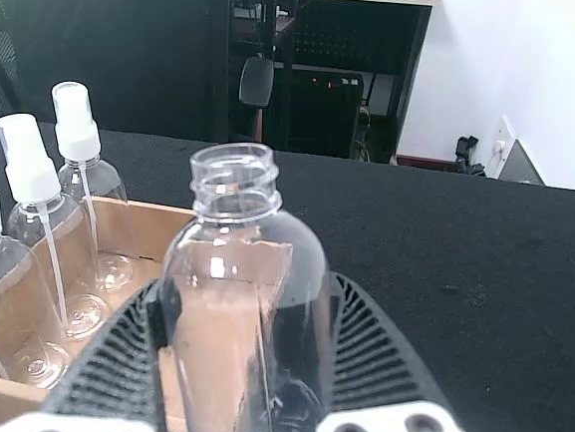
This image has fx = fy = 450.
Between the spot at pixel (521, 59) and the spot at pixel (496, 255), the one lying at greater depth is the spot at pixel (521, 59).
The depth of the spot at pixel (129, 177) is 17 inches.
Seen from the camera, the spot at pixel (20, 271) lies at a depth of 9 inches.
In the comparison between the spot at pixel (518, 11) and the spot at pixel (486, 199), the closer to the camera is the spot at pixel (486, 199).
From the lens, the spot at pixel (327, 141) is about 68 inches away.
